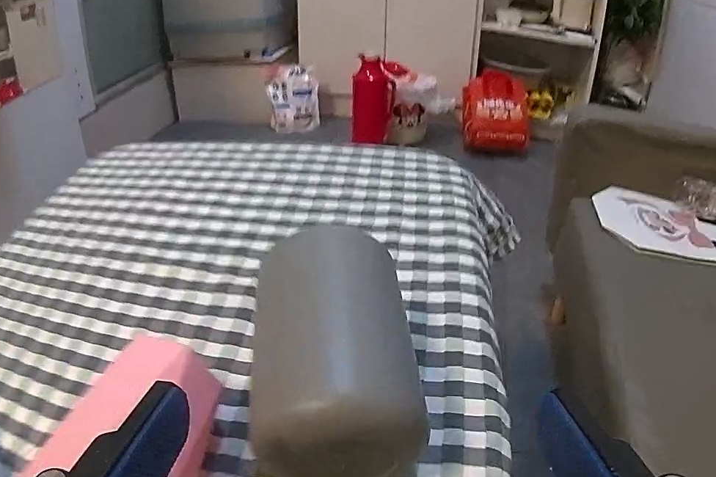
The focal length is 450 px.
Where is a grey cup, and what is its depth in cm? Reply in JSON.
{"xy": [336, 356], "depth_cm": 15.8}
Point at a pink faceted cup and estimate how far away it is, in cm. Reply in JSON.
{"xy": [98, 408], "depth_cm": 14.5}
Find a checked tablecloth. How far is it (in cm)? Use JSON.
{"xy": [218, 224], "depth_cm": 33.1}
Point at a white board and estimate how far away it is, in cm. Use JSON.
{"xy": [673, 227], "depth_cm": 68.5}
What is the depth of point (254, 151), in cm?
42.5
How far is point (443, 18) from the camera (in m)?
1.488
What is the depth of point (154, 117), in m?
1.714
